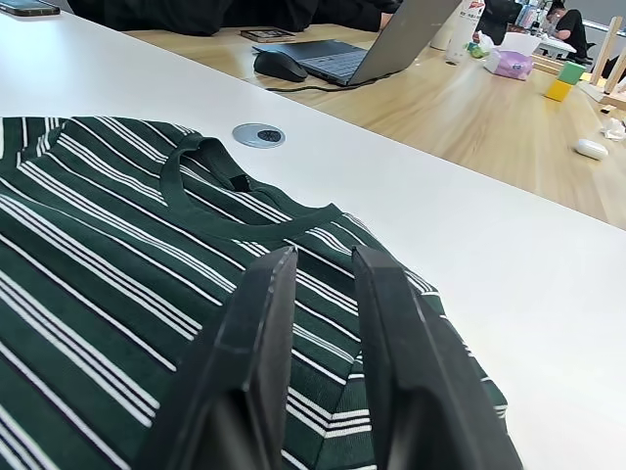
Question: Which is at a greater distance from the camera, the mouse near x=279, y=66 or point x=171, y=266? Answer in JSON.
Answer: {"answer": "mouse near x=279, y=66"}

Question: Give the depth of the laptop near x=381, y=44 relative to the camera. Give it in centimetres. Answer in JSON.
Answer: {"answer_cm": 53.3}

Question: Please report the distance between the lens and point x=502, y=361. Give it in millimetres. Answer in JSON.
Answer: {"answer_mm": 189}

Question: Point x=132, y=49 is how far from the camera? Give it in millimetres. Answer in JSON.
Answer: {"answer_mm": 494}

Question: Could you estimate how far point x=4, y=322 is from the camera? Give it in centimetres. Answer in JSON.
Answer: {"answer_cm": 14.5}

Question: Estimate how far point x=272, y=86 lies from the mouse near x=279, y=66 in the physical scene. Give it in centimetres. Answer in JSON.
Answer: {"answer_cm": 4.9}

